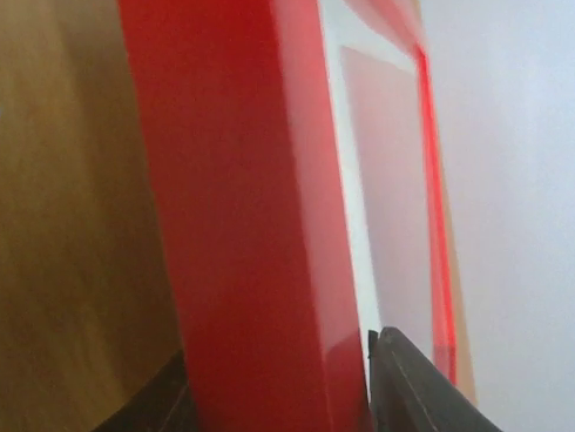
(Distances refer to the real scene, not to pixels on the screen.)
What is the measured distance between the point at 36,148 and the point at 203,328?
101mm

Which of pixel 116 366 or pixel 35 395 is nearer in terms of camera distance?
pixel 35 395

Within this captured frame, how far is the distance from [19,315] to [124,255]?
4.0 centimetres

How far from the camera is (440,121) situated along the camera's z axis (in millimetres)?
554

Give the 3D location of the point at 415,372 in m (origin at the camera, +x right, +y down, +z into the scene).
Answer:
(0.020, 0.024, 0.071)

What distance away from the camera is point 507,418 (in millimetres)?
660

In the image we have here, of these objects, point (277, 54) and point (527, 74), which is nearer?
point (277, 54)

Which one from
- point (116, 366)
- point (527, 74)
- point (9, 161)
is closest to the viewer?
point (9, 161)

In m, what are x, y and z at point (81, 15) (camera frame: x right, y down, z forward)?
(-0.070, -0.068, 0.154)

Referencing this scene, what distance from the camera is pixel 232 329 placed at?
7.1 cm

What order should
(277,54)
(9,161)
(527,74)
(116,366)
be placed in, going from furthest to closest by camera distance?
1. (527,74)
2. (116,366)
3. (9,161)
4. (277,54)

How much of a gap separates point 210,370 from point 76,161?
10.7cm

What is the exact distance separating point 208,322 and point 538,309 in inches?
24.11

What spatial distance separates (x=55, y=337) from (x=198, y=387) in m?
0.10

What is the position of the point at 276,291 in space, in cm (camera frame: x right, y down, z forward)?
(-0.2, 1.1, 6.9)

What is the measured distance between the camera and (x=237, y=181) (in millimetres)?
67

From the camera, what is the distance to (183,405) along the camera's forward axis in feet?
0.21

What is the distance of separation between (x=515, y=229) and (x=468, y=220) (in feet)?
0.18

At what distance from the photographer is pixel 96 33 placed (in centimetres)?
15.9

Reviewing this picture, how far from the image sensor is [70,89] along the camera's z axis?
15.1 centimetres

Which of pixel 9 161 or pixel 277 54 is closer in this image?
pixel 277 54

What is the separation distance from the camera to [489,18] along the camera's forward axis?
48.5 cm

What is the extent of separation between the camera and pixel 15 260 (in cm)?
13.6
